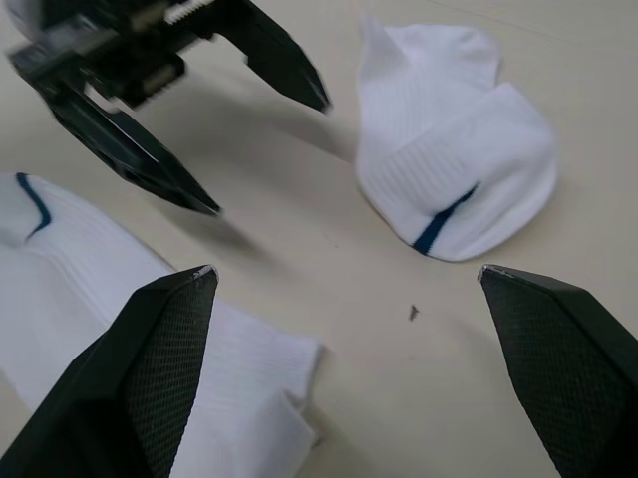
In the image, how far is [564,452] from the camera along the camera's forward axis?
6.9 cm

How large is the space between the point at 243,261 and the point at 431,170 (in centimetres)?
10.2

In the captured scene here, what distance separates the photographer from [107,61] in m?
0.168

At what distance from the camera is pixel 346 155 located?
0.222 m

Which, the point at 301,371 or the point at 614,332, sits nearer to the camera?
the point at 614,332

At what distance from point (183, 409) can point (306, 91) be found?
0.161 m

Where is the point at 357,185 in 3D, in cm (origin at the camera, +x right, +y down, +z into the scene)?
(2.1, -2.7, 20.9)

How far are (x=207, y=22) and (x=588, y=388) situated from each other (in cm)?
21.3

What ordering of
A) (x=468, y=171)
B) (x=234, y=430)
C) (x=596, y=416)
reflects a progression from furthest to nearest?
(x=468, y=171), (x=234, y=430), (x=596, y=416)

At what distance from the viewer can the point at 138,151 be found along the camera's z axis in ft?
0.494

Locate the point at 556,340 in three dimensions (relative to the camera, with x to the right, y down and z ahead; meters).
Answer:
(0.044, 0.019, 0.071)

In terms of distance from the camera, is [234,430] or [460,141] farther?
[460,141]

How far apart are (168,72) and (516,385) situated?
0.196 m

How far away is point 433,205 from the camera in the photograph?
0.188 meters

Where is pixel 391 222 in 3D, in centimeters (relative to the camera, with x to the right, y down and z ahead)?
(3.6, -0.6, 19.3)

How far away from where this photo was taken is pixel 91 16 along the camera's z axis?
154 millimetres

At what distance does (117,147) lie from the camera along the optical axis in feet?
0.497

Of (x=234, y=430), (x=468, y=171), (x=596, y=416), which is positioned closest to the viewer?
(x=596, y=416)

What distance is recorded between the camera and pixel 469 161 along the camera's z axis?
190 mm

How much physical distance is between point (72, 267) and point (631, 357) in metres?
0.218

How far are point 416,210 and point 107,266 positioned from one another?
155 mm

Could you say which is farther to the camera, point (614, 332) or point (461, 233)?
point (461, 233)

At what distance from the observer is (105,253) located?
7.73 inches
